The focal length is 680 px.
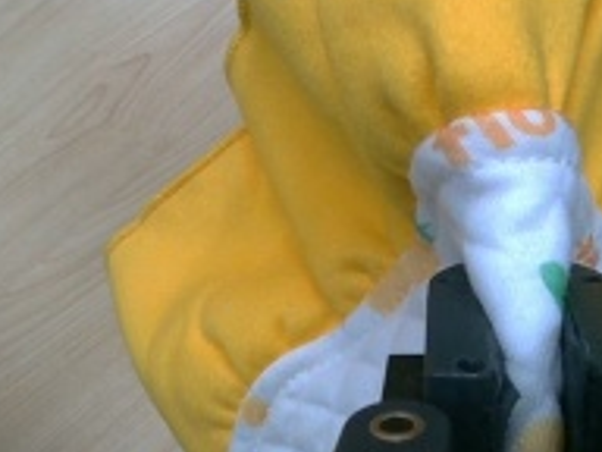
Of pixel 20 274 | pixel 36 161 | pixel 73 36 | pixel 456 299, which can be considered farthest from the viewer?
pixel 73 36

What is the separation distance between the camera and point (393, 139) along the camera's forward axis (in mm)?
108

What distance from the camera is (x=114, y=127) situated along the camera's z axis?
0.343 metres

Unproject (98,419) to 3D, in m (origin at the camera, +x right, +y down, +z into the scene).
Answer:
(-0.077, 0.076, 0.284)

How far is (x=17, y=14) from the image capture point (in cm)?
38.2

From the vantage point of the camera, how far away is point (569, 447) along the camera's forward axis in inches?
3.07

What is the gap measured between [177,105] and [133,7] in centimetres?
6.5

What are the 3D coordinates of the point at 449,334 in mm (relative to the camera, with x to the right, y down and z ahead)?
(19, 14, 84)

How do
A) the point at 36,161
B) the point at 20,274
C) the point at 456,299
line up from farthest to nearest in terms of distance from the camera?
the point at 36,161, the point at 20,274, the point at 456,299

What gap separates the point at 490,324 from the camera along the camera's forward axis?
8.7 cm

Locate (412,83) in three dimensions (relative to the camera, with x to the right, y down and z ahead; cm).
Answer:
(1.6, -2.0, 9.6)

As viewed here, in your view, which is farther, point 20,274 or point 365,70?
point 20,274

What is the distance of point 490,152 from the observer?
0.289 ft

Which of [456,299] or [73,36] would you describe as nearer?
[456,299]

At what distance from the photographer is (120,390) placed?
0.288m

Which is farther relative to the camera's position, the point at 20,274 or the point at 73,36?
the point at 73,36

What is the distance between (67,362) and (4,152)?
10.8cm

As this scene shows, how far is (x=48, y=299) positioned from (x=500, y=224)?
259 millimetres

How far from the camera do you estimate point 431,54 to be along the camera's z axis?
0.308ft

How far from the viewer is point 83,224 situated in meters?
0.323

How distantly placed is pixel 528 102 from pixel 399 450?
0.052 m

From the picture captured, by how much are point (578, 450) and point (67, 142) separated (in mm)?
308
